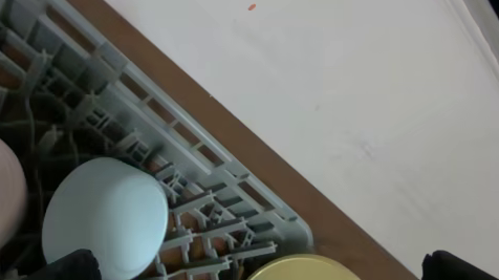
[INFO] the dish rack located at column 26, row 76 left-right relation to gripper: Left
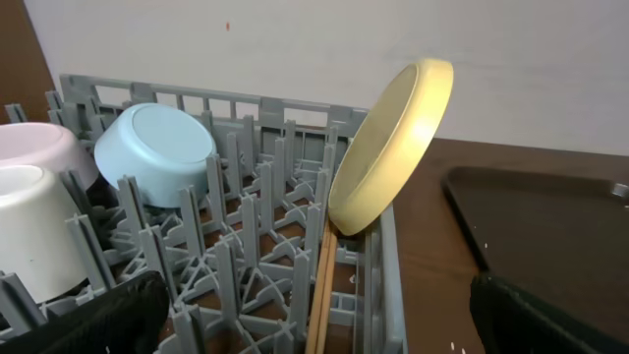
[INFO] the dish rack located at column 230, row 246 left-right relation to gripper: Left
